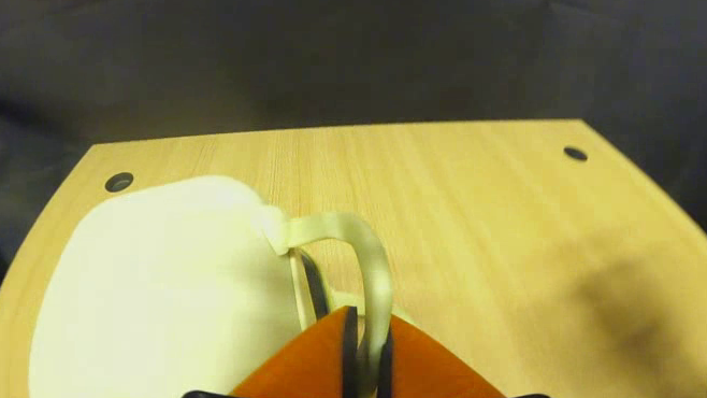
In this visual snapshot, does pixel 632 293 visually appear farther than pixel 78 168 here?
No

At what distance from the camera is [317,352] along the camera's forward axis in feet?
0.36

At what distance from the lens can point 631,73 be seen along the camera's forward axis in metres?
0.47

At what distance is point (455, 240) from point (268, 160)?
34.9cm

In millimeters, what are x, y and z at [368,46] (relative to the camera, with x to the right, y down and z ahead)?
(22, -285, 518)

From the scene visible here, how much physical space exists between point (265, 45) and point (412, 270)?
1.445 feet

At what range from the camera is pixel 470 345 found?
33.0 cm

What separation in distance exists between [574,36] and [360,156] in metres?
0.51

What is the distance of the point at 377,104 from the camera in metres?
0.62

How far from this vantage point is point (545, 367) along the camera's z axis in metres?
0.29

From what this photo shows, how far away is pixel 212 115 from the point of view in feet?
1.90

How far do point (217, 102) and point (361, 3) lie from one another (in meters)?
0.31

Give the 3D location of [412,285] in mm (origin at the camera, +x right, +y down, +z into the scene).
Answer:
(69, 120, 400)

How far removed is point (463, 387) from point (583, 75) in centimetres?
72.1

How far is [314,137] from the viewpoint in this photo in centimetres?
63.7

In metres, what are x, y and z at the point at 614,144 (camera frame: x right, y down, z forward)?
(0.582, -0.123, 0.599)

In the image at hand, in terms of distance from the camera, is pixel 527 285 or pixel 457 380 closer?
pixel 457 380

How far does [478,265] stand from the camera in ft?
1.36

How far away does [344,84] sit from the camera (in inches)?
22.51

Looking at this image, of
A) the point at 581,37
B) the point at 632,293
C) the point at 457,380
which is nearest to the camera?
the point at 457,380

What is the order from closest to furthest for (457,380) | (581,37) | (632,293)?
(457,380), (632,293), (581,37)

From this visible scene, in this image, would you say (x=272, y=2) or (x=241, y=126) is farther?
(x=241, y=126)

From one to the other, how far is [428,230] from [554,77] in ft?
1.57
